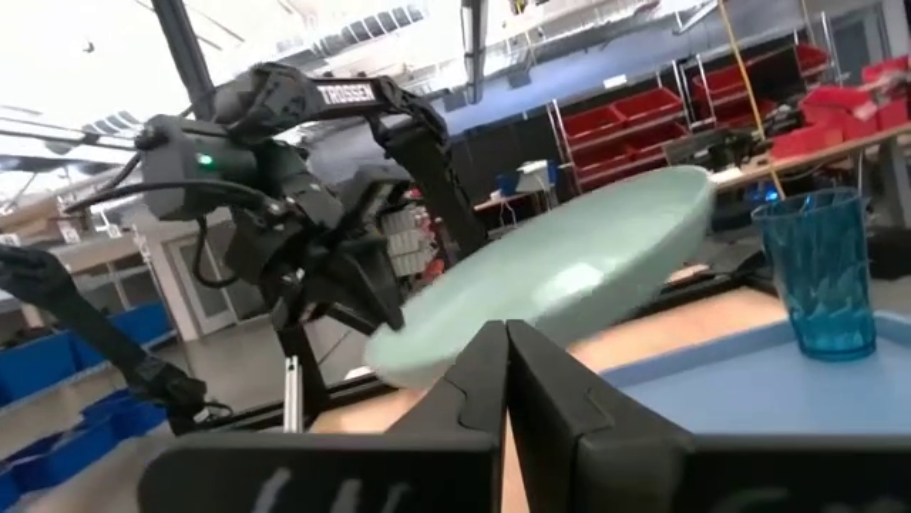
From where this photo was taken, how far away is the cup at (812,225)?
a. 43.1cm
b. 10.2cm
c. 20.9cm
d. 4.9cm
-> a. 43.1cm
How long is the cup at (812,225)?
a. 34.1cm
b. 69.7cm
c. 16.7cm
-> c. 16.7cm
